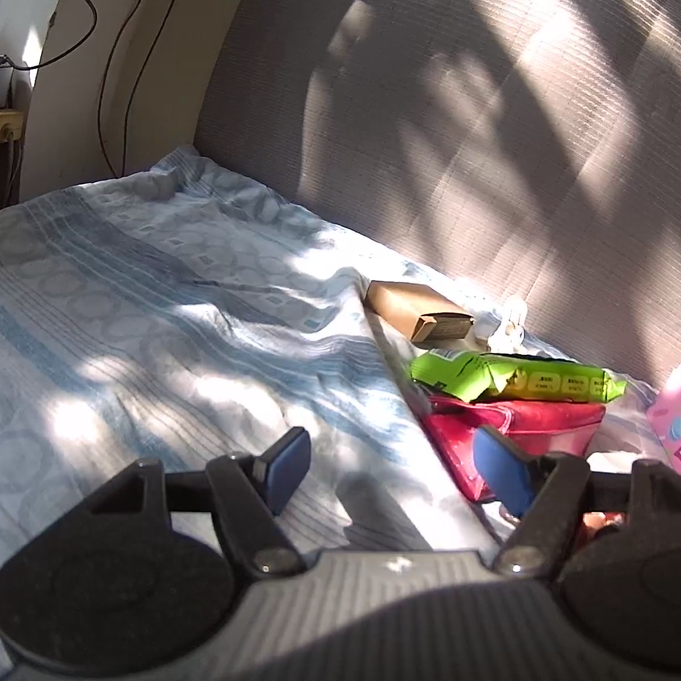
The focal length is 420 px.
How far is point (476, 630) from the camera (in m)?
0.04
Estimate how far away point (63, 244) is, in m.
0.23
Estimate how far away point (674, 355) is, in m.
0.43
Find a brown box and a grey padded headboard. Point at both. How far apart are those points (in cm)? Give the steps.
Brown box: pixel (415, 310), depth ≈ 31.9 cm
Grey padded headboard: pixel (607, 138), depth ≈ 34.7 cm
Difference in the image plane ≈ 26.7 cm
Depth difference = 34.7 - 31.9 = 2.8 cm
Distance = sqrt(difference in the image plane^2 + depth difference^2) = sqrt(26.7^2 + 2.8^2) = 26.8 cm
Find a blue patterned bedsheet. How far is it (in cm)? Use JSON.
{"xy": [175, 313], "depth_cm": 22.0}
